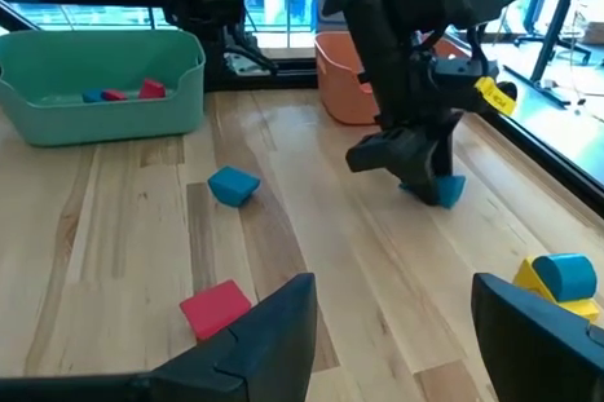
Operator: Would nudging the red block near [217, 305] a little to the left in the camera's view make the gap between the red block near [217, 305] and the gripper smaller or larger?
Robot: larger
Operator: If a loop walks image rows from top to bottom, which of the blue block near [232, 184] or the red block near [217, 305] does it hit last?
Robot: the red block
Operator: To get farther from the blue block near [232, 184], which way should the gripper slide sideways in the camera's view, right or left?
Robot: right
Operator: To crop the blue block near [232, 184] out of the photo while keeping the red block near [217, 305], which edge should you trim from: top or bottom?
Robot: top
